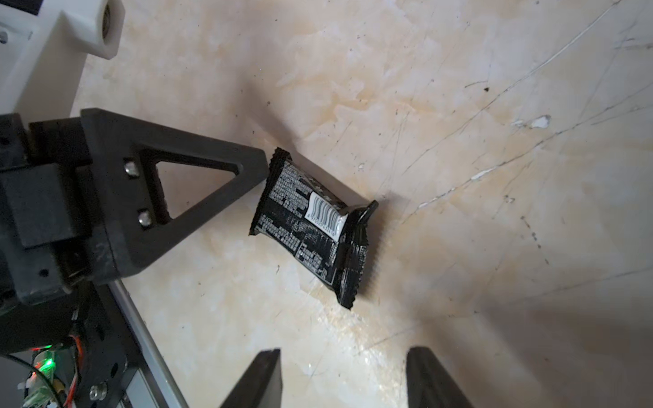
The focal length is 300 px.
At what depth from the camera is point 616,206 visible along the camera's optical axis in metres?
0.12

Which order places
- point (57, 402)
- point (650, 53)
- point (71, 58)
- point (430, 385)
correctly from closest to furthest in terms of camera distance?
point (430, 385)
point (650, 53)
point (71, 58)
point (57, 402)

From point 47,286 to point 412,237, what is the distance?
0.15m

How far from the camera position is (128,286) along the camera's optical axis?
0.862 ft

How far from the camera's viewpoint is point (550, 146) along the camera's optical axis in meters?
0.13

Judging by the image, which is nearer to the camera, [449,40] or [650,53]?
[650,53]

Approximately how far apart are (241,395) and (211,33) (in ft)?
0.92

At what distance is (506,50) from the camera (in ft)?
0.48

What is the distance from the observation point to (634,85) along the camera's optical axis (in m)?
0.12

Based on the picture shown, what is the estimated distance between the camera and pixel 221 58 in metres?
0.26

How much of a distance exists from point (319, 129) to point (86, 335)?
0.826 feet

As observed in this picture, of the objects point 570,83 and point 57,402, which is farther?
point 57,402

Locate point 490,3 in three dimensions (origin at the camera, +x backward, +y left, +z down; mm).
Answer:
(-153, -86, -98)

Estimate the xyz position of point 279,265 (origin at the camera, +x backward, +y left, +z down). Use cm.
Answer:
(-19.0, 2.9, 3.6)

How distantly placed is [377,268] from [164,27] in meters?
0.32

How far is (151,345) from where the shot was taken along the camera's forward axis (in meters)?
0.23

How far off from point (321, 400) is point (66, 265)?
129 mm

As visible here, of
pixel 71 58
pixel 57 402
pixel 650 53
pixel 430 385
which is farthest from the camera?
pixel 57 402

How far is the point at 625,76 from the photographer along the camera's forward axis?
0.395ft

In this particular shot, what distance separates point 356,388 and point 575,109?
0.16 meters

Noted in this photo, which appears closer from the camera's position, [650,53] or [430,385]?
[430,385]

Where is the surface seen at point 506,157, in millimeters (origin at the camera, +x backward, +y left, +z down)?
(-138, -84, -20)

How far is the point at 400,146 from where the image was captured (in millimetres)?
164
